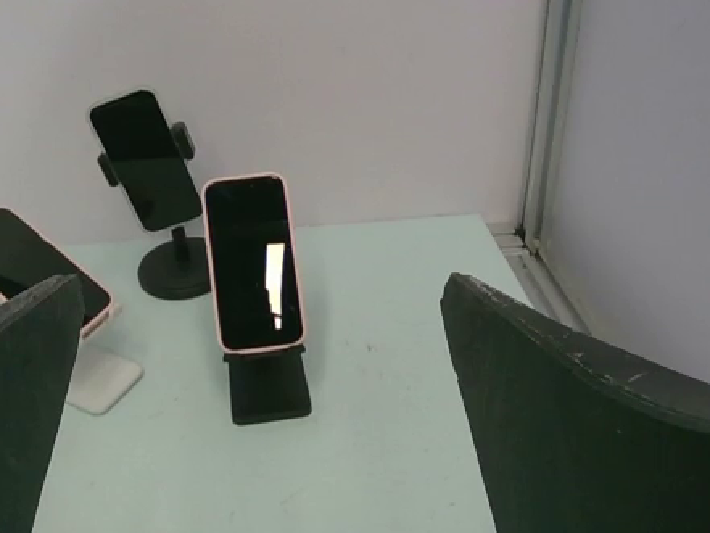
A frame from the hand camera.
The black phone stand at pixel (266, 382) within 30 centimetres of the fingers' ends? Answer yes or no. no
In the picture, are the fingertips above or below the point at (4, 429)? above
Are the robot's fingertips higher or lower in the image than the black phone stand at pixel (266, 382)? higher
